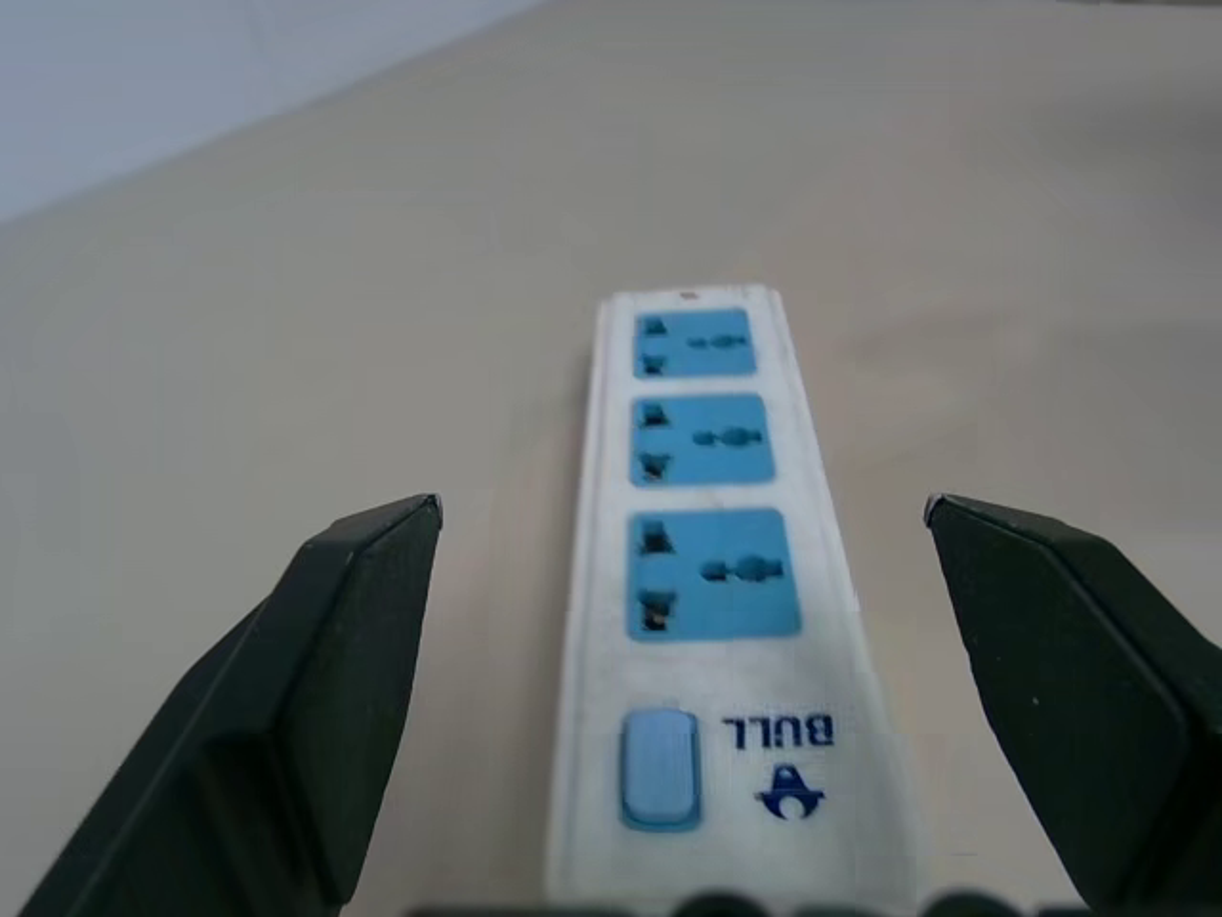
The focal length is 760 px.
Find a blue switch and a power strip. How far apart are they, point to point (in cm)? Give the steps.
Blue switch: at (659, 746), depth ≈ 12.0 cm
Power strip: at (728, 749), depth ≈ 12.0 cm
Gap in the image plane ≈ 1.1 cm
Depth gap = 12.0 − 12.0 = 0.0 cm
Straight-line distance = √(gap in the image plane² + depth gap²) = √(1.1² + 0.0²) = 1.1 cm
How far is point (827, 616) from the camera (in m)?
0.137
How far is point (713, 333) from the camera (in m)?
0.208
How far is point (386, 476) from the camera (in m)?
0.233
